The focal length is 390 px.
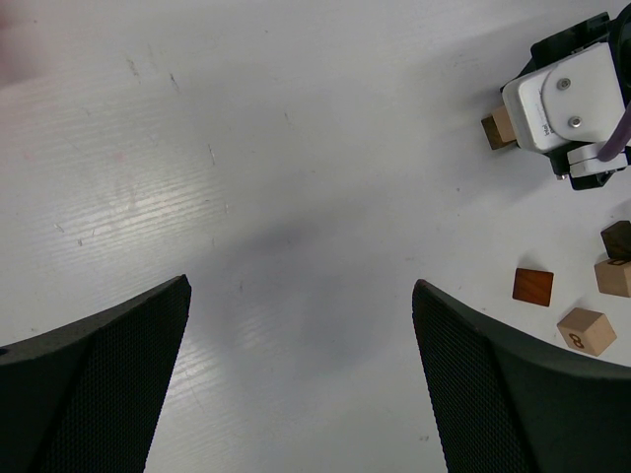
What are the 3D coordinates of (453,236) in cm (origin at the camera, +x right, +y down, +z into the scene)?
(12.3, -0.3, 34.2)

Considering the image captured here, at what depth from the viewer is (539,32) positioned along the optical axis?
0.362m

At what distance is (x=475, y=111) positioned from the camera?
1.133 ft

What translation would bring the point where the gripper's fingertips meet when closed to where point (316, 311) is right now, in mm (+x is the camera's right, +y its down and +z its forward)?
(8, 41, 161)

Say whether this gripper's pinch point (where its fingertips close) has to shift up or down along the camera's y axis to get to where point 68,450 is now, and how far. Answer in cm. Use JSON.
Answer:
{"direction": "down", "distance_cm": 2.6}

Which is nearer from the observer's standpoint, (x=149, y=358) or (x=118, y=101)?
(x=149, y=358)

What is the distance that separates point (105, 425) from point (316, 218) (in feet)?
0.761

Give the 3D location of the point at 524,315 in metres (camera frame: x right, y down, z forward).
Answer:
(0.200, 0.073, 0.365)

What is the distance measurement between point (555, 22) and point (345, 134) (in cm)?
24.6

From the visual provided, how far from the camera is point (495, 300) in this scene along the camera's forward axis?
1.167 ft

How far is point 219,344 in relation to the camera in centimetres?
29.1

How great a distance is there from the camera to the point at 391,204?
0.325 meters

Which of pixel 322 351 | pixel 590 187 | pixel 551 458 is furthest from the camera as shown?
pixel 322 351

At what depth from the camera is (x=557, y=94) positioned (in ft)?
0.648

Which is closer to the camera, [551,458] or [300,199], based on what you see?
[551,458]

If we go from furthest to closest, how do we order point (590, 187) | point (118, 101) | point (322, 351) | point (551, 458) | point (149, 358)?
point (322, 351), point (118, 101), point (590, 187), point (149, 358), point (551, 458)

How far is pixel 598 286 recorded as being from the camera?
15.21 inches

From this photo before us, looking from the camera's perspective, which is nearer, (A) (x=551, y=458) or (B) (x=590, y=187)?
(A) (x=551, y=458)

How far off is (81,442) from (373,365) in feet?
0.884

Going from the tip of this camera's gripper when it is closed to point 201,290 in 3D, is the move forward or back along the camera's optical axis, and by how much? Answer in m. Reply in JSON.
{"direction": "forward", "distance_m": 0.137}

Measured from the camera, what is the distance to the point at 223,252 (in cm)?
29.0

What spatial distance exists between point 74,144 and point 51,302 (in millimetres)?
109

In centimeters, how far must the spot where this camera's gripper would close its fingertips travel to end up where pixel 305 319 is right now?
16.6

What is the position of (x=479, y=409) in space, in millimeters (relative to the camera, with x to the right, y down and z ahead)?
(37, 38, 86)

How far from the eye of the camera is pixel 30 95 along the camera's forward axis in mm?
255

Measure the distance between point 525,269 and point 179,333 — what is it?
32.9cm

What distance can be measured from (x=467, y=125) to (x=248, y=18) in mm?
205
